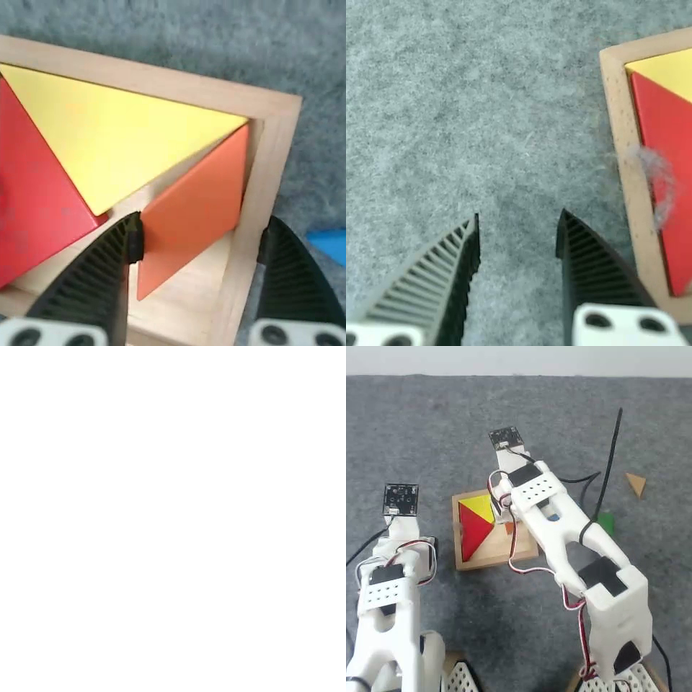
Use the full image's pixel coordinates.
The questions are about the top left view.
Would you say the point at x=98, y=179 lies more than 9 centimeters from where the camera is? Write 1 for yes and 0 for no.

1

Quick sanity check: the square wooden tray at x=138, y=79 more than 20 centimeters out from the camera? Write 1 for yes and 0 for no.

0

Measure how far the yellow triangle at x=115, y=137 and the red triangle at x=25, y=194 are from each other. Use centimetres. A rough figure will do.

5 centimeters

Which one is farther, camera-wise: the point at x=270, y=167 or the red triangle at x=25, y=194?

the red triangle at x=25, y=194

